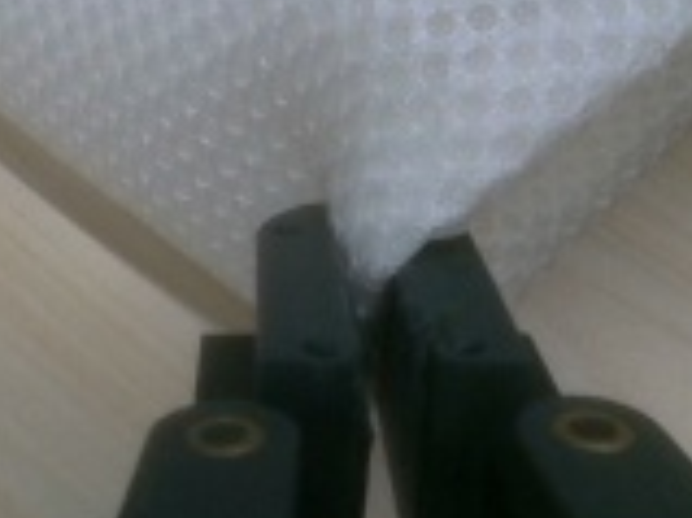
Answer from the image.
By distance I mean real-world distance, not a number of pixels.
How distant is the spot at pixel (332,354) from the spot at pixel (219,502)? Close to 1.9 cm.
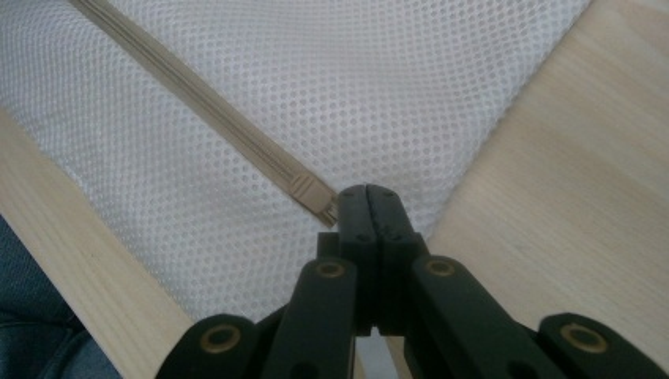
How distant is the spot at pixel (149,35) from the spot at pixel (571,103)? Close to 19.8 cm.
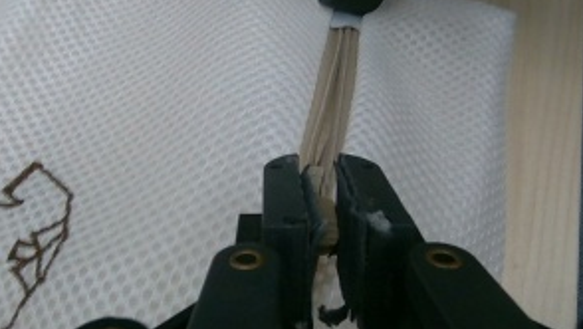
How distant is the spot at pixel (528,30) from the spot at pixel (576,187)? Close to 8.0 cm.
